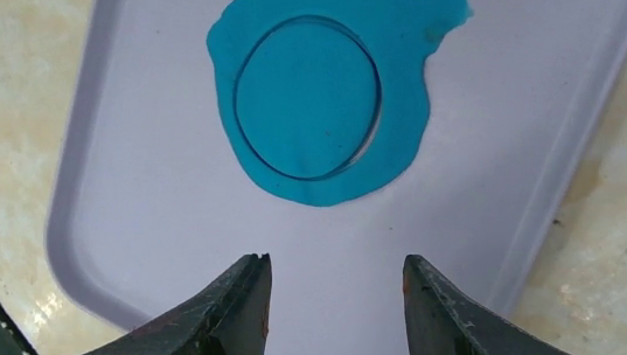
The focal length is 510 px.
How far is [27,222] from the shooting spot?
0.292 meters

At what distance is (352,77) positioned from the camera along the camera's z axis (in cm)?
20.9

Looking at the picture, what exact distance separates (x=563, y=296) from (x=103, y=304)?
0.225 metres

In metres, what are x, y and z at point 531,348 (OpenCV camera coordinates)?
(0.036, 0.028, 0.079)

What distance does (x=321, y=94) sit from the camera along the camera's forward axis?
213 millimetres

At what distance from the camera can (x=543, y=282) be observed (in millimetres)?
190

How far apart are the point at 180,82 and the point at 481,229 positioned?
0.151 metres

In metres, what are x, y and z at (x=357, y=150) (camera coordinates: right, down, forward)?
(0.019, -0.011, 0.210)

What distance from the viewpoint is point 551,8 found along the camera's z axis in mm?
180

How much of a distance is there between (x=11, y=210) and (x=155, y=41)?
0.137 meters

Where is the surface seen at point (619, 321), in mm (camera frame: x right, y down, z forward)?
(116, 54, 181)

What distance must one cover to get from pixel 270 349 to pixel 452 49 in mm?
156

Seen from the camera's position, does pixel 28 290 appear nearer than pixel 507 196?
No

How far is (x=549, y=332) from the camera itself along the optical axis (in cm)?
19.1

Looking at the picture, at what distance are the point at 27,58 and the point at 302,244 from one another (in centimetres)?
18.4

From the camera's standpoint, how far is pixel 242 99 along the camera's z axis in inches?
8.93

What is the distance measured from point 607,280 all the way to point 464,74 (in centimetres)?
9.6

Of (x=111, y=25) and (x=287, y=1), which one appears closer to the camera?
(x=287, y=1)

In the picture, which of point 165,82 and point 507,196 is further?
point 165,82

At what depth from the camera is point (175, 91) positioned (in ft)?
0.801

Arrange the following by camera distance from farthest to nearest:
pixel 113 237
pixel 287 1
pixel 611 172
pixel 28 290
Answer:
1. pixel 28 290
2. pixel 113 237
3. pixel 287 1
4. pixel 611 172

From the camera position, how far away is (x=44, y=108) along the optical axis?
0.917ft

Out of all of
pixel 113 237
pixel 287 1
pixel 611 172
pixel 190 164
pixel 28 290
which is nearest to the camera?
pixel 611 172
